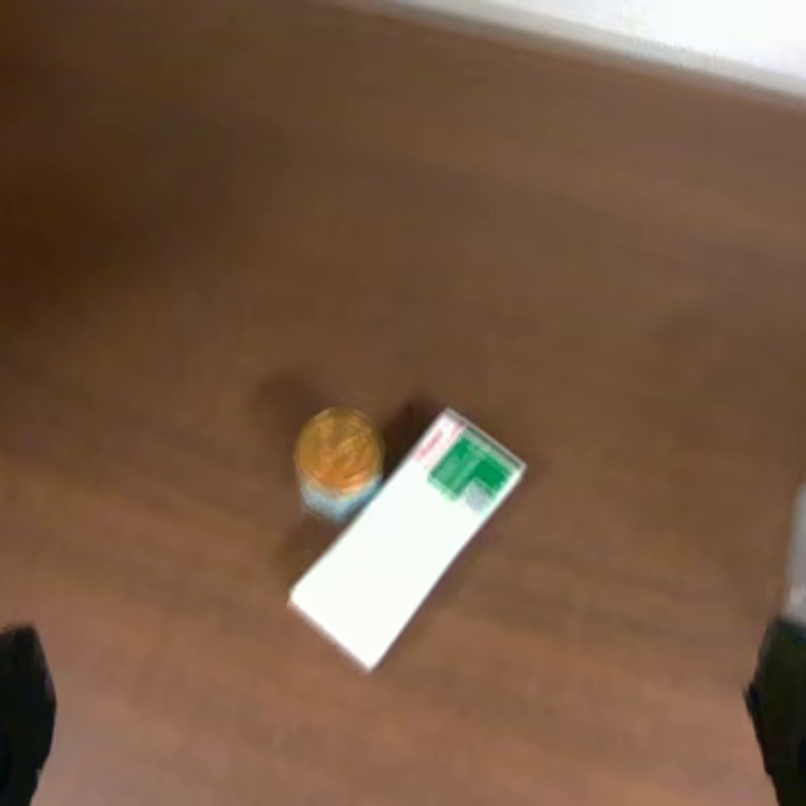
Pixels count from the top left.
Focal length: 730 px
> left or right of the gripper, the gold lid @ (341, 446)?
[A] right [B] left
B
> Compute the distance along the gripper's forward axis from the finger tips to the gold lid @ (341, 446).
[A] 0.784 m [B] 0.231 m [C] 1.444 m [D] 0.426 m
B
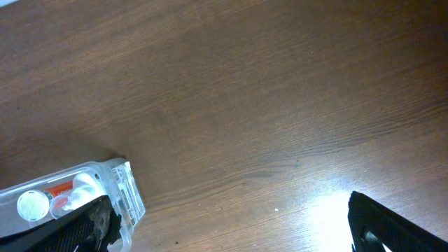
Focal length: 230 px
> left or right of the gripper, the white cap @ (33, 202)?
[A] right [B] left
B
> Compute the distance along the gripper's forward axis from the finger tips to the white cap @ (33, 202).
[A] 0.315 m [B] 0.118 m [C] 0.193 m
B
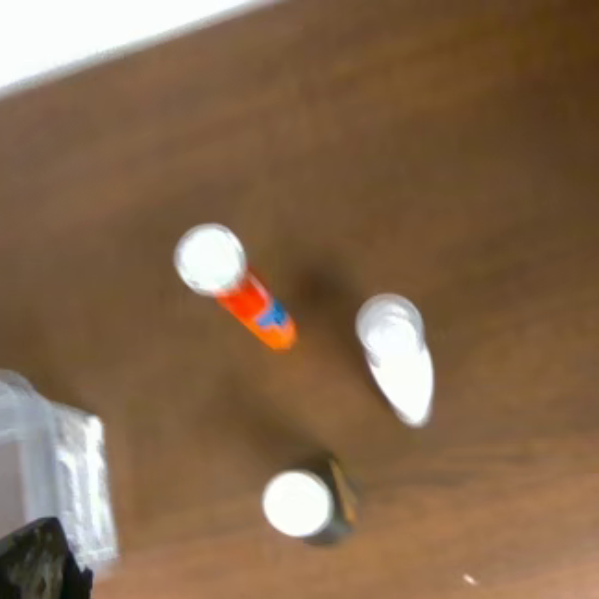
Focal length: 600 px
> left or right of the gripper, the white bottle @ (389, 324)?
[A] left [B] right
B
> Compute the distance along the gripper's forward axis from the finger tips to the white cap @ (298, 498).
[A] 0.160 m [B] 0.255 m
A
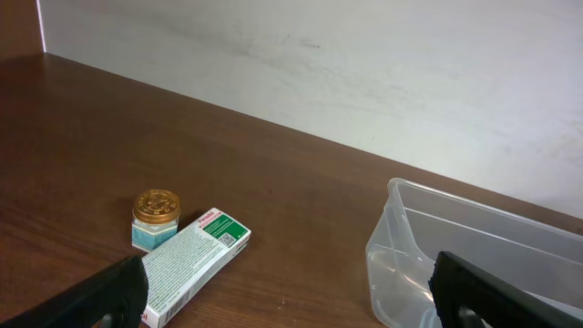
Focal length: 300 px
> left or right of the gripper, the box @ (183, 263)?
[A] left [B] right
A
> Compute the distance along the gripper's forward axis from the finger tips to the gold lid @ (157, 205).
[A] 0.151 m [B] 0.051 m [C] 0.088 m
A
